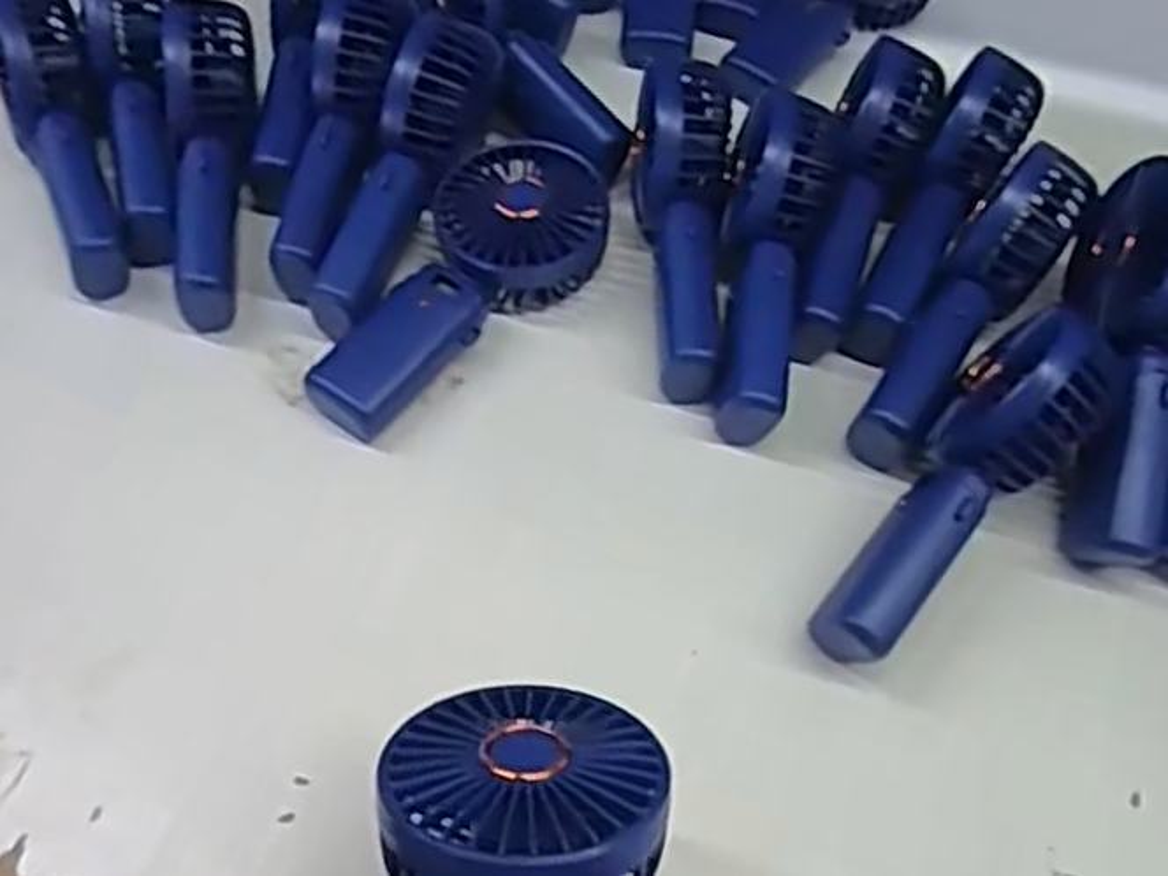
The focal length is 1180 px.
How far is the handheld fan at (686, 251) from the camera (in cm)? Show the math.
Opposite edges: (690, 59), (671, 401)
Real size ~ 16.9 cm
Size in the image = sqrt((690 - 671)**2 + (401 - 59)**2) = 343 px
Distance = focal length * real size / size in the image = 1180 * 16.9 / 343 = 58.1 cm
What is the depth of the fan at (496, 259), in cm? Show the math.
Opposite edges: (327, 418), (586, 160)
Real size ~ 17.7 cm
Size in the image = sqrt((586 - 327)**2 + (418 - 160)**2) = 366 px
Distance = focal length * real size / size in the image = 1180 * 17.7 / 366 = 57.1 cm
